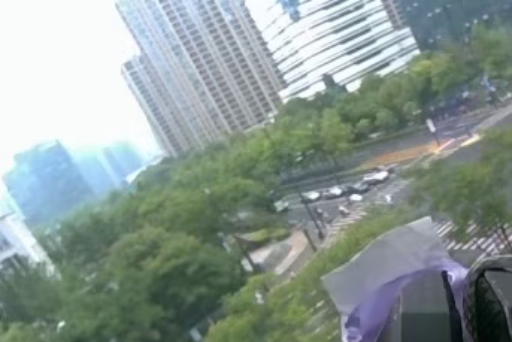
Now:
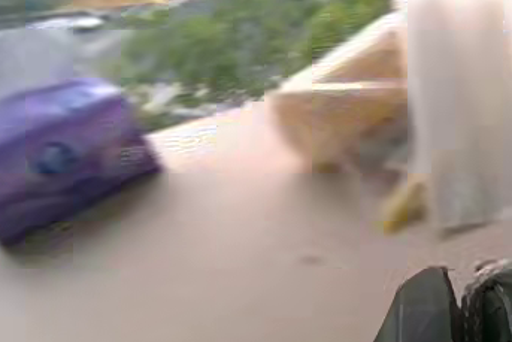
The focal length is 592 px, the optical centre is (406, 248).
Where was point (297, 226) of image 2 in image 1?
out of view
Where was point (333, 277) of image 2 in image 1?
out of view
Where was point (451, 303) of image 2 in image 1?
on the gripper
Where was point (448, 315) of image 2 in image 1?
on the gripper
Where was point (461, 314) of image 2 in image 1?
on the gripper
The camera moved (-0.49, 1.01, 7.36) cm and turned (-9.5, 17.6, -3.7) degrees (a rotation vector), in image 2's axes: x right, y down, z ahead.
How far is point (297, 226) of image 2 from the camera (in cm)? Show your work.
Match in image 1: out of view, so can't triangulate
Depth by eye ≈ 32.2 cm
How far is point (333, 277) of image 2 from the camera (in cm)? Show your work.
Match in image 1: out of view, so can't triangulate
Depth by eye ≈ 28.3 cm
